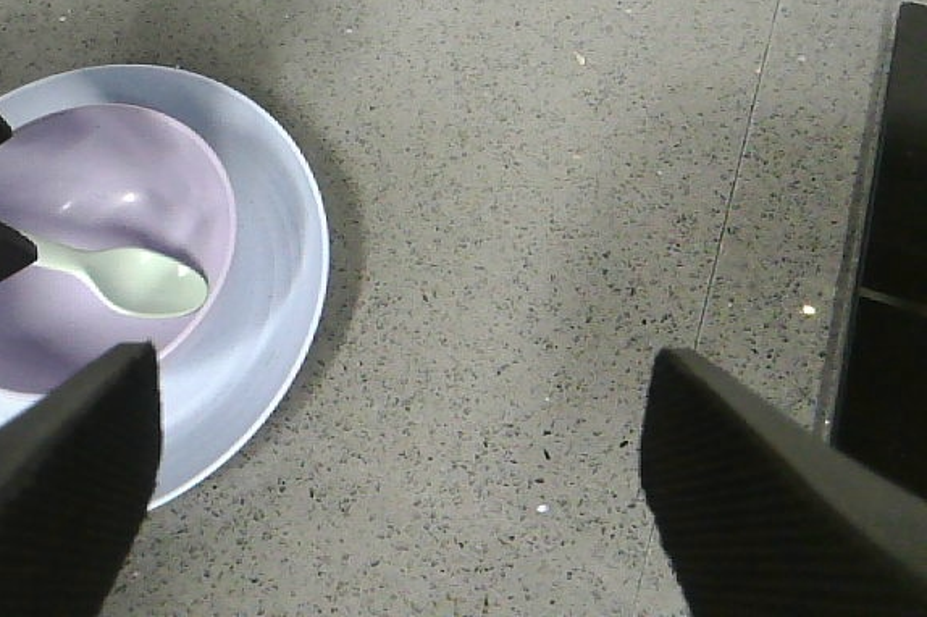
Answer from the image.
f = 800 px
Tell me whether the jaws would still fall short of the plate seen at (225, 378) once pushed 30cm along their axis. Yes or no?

no

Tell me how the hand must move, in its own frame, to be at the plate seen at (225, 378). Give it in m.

Shift 0.084m left, 0.134m down and 0.213m forward.

